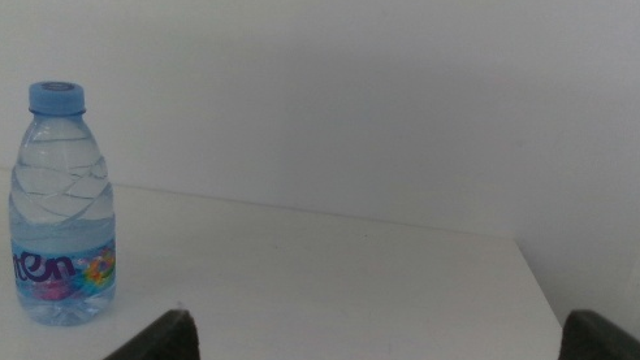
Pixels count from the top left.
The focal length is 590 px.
sideways and up-down TCP shift to the blue cap near <57, 100>:
18.7 centimetres left, 0.3 centimetres up.
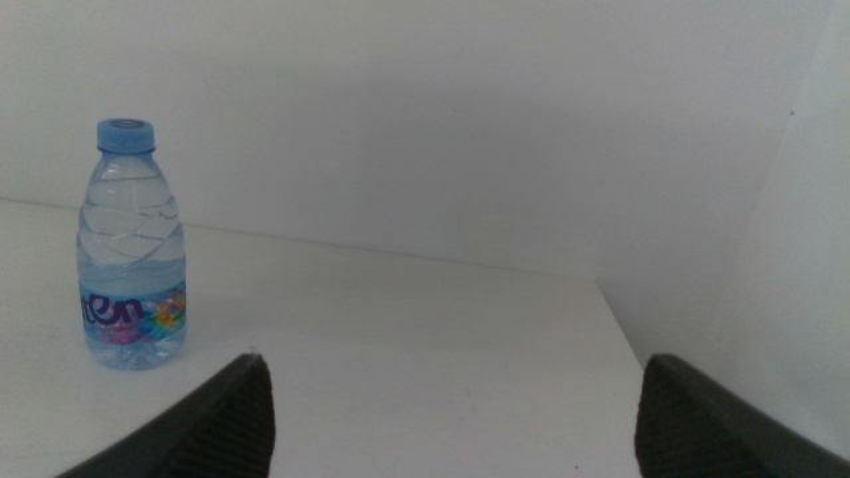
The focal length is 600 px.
sideways and up-down TCP shift to the blue cap near <125, 134>:
18.8 centimetres left, 0.7 centimetres up.
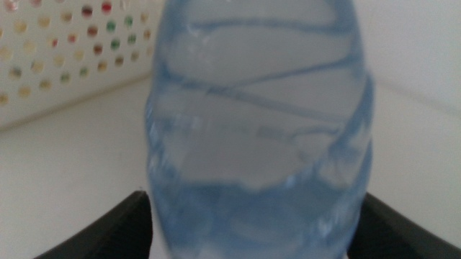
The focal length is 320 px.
sideways and up-down TCP shift to the white basket near <77, 42>:
12.4 centimetres left, 4.9 centimetres up.
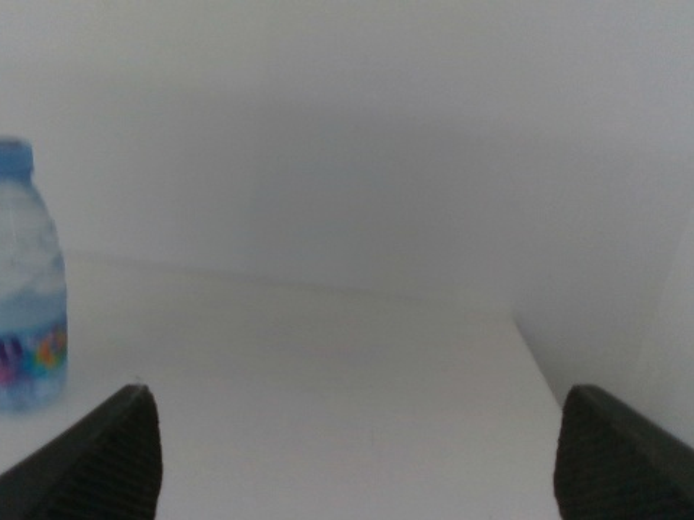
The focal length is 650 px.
sideways and up-down TCP shift to the blue cap near <2, 153>:
18.8 centimetres left, 0.3 centimetres up.
